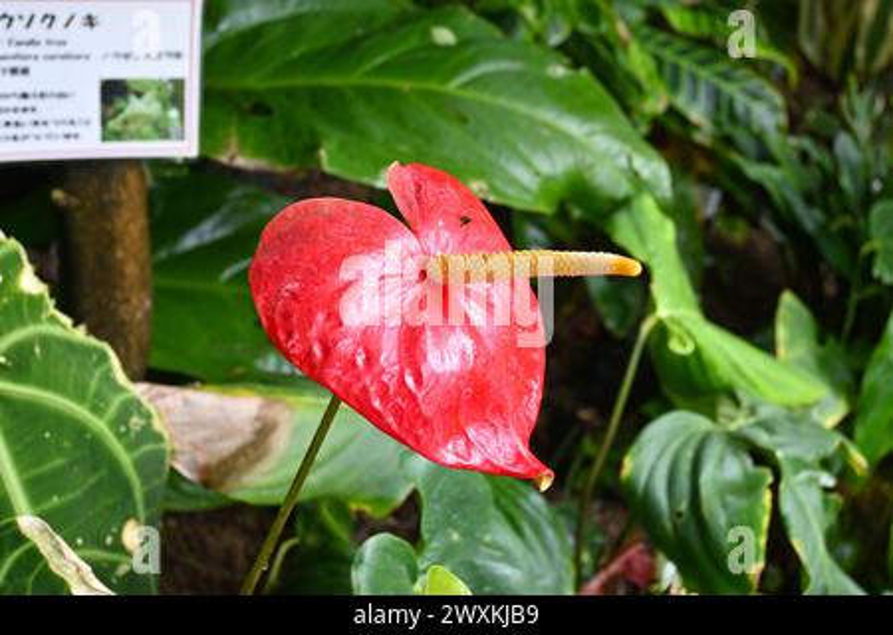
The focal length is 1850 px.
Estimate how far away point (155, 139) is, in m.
0.86
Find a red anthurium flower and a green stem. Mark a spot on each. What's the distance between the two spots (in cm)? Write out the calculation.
Red anthurium flower: at (413, 320), depth ≈ 66.8 cm
Green stem: at (608, 441), depth ≈ 105.8 cm
Offset across the image ≈ 12.6 cm
Depth offset = 105.8 − 66.8 = 39.0 cm
Total distance = √(offset across the image² + depth offset²) = √(12.6² + 39.0²) = 41.0 cm
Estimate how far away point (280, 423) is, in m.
0.86
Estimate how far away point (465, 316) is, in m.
0.68
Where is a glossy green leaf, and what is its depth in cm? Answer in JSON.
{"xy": [278, 443], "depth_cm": 86.2}
